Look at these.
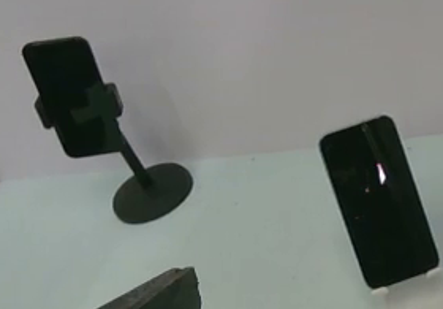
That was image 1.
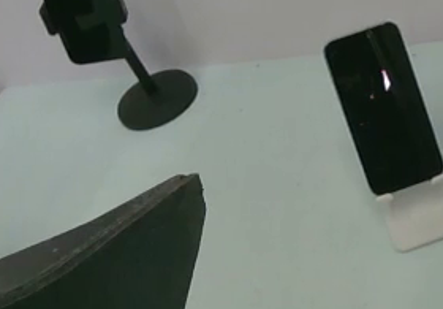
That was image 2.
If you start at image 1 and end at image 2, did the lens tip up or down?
down
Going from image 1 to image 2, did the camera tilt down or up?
down
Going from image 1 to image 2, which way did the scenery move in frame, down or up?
up
